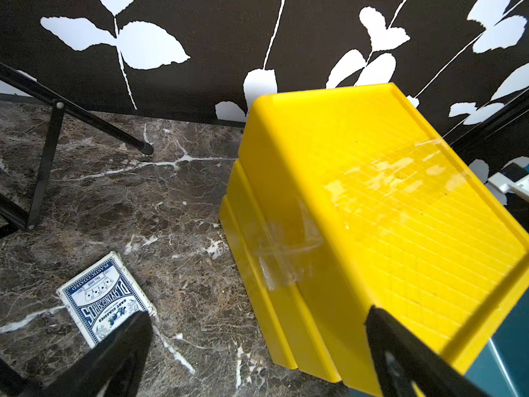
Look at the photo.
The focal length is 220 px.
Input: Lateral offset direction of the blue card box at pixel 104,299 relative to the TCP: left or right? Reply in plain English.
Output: left
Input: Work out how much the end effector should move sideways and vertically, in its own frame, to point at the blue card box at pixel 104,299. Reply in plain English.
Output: Move the gripper 17.5 cm left and 13.2 cm down.
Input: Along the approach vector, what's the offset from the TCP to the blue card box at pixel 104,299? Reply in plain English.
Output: I'd say 11.6 cm.
